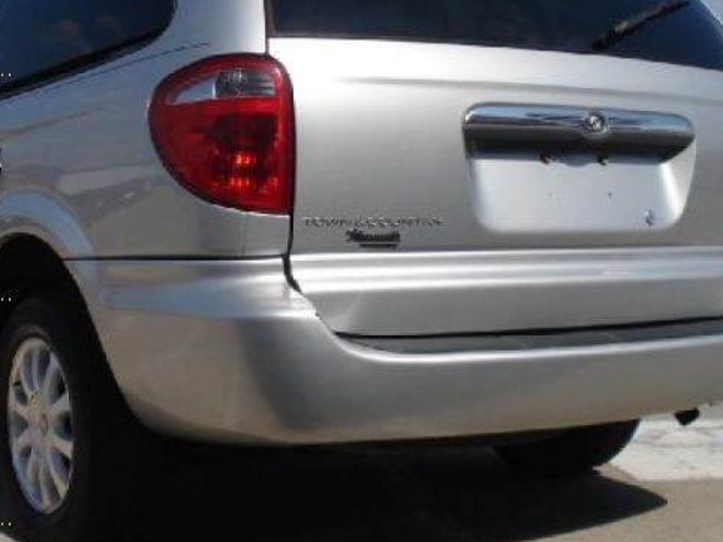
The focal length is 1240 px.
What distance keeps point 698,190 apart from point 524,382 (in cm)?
90

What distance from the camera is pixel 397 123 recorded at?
311 cm

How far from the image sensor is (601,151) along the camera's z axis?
3477mm

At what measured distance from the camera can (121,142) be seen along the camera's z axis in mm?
3231

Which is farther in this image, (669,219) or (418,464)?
(418,464)

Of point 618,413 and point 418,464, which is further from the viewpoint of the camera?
point 418,464

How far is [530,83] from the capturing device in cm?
334

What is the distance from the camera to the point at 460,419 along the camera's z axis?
3.15m

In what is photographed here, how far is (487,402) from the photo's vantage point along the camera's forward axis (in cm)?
316

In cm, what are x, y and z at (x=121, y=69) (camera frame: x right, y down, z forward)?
(-65, -55, 333)

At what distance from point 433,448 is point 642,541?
3.24ft

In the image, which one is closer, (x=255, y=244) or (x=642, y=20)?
(x=255, y=244)

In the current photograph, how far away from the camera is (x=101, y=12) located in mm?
3595

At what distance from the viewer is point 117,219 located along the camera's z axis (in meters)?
3.24

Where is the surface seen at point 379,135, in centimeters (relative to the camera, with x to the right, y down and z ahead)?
(4, -34, 308)

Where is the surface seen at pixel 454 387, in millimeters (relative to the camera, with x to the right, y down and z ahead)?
(229, 287, 3105)

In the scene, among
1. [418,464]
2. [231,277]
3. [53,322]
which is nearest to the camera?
[231,277]

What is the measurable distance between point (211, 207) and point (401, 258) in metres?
0.49

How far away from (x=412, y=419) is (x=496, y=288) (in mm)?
413

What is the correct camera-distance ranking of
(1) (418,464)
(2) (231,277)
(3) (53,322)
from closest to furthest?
(2) (231,277) < (3) (53,322) < (1) (418,464)

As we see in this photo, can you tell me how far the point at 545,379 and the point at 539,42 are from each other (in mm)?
941

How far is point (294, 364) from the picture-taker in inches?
115

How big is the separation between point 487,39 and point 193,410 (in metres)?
1.27
